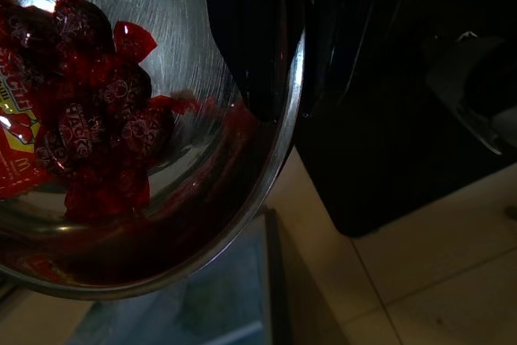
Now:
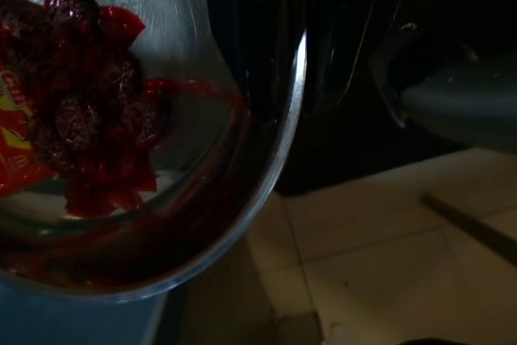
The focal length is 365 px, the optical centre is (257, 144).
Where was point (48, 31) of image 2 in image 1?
moved
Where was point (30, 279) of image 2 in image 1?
on the gripper
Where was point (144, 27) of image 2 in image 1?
moved
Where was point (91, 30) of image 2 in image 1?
moved
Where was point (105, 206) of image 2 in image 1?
moved
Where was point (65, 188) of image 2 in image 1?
moved
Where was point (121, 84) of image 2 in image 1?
moved
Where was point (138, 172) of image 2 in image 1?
moved
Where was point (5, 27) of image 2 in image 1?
moved
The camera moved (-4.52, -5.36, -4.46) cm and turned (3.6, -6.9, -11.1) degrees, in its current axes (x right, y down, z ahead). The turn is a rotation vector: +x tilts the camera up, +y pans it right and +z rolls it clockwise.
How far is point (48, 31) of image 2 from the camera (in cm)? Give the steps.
Same point in image 1: it moved, so can't triangulate
Depth by eye ≈ 13.0 cm
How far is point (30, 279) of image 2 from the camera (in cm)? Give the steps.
Same point in image 1: it moves with the camera, so can't triangulate
Depth by eye ≈ 11.5 cm
